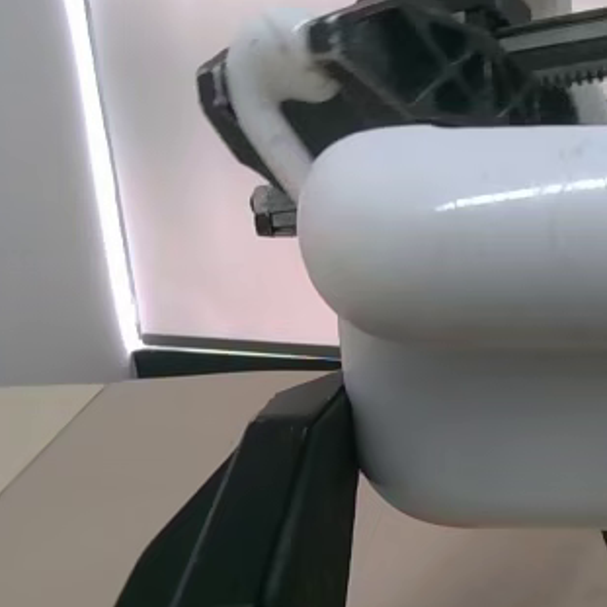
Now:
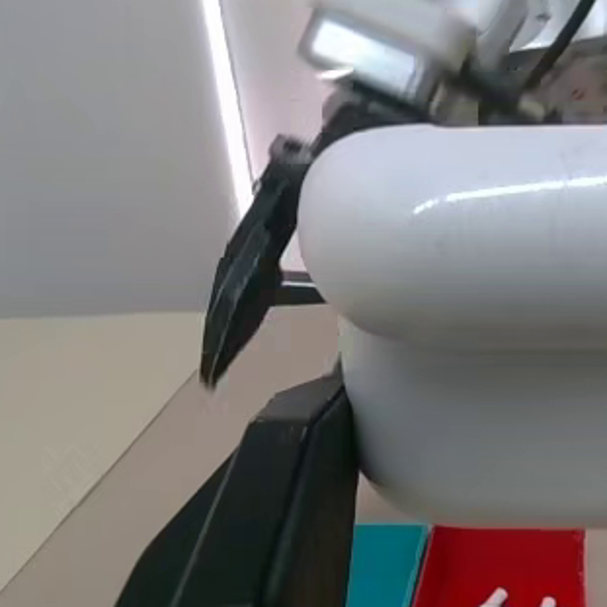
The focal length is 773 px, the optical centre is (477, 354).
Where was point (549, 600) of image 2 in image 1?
out of view
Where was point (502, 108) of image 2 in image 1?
hidden
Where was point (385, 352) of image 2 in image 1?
on the gripper
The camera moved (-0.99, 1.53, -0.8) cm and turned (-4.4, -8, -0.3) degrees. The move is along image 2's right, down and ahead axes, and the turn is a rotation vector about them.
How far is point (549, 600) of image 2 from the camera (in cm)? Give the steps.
In image 1: out of view, so can't triangulate
Estimated depth ≈ 33.3 cm
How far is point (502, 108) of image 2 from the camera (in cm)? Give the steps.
In image 1: hidden, so can't triangulate
Estimated depth ≈ 27.9 cm
